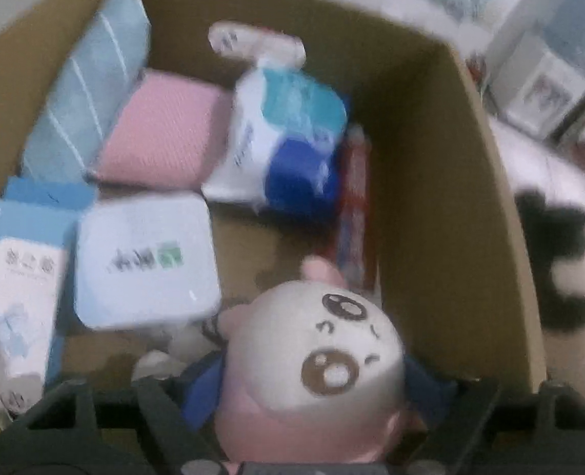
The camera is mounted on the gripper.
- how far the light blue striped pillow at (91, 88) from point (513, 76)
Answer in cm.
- approximately 166 cm
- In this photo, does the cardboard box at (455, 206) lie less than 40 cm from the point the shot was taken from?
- yes
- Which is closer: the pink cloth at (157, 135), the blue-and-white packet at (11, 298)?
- the blue-and-white packet
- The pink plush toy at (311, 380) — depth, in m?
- approximately 0.11 m
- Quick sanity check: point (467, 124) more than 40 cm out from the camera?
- no
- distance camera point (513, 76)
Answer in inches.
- approximately 53 in
